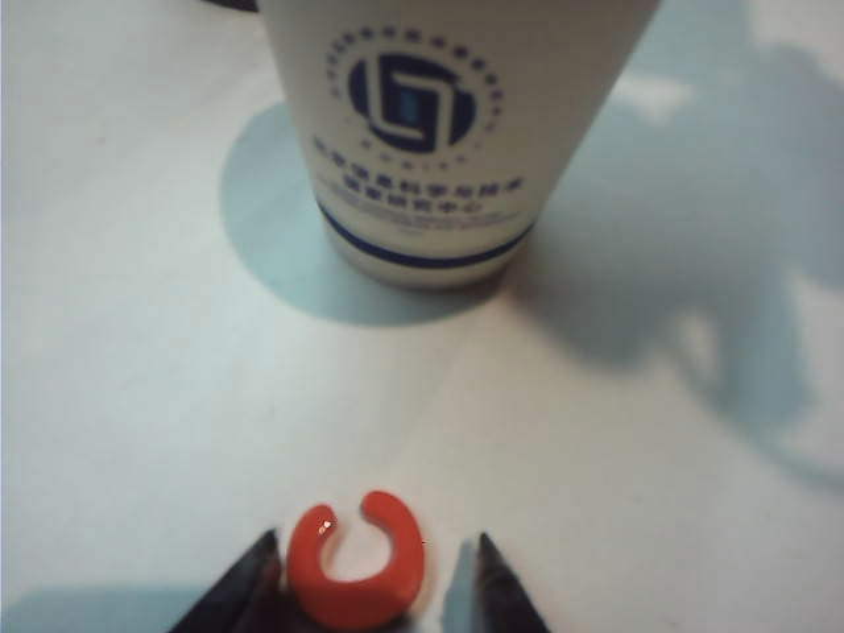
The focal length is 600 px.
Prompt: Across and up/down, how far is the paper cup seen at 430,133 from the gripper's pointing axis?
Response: 0.9 cm to the right / 6.1 cm up

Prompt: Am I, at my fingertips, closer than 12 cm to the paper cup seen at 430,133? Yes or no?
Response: Yes

